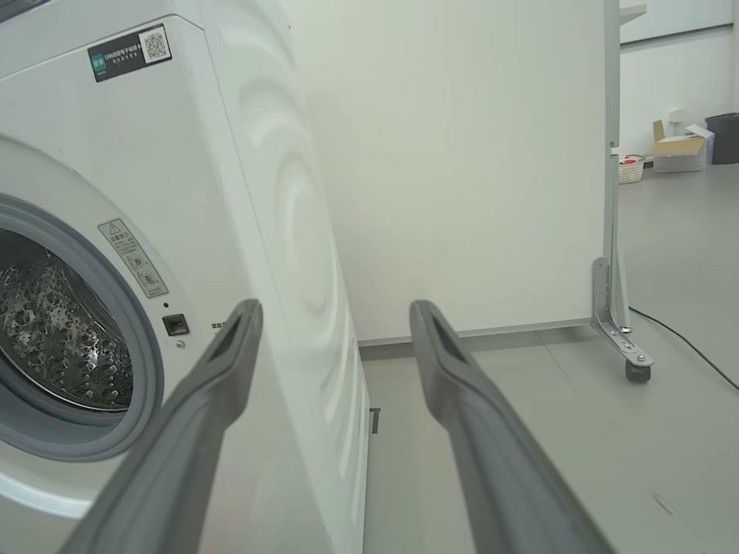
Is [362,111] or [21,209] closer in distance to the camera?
[21,209]

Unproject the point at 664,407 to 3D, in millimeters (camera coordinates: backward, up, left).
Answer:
(-745, -245, -551)

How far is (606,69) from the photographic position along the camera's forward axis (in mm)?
814

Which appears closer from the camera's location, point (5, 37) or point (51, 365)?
point (5, 37)

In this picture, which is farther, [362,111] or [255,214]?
[362,111]

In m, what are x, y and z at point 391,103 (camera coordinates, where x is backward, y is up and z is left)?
(-0.844, 0.367, -0.042)

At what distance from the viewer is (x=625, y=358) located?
834mm

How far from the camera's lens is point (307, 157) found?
596mm

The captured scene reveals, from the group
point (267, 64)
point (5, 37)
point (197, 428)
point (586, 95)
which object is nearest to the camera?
point (197, 428)

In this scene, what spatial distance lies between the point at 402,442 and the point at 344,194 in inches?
22.12

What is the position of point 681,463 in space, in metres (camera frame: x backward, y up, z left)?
(-0.622, -0.297, -0.495)

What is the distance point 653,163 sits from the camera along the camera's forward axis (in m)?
3.542

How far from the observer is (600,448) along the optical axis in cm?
67.9

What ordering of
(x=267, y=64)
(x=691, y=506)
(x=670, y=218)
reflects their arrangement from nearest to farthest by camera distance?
(x=267, y=64), (x=691, y=506), (x=670, y=218)

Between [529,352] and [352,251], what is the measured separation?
51.7cm

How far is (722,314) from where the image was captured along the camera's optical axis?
1020mm

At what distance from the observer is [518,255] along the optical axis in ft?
3.063

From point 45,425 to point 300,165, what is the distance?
0.481m

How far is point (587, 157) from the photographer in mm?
870

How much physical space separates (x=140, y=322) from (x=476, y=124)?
0.771 meters

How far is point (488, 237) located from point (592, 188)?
0.231 meters

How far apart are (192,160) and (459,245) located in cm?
74.0

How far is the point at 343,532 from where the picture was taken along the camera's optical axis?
1.457ft
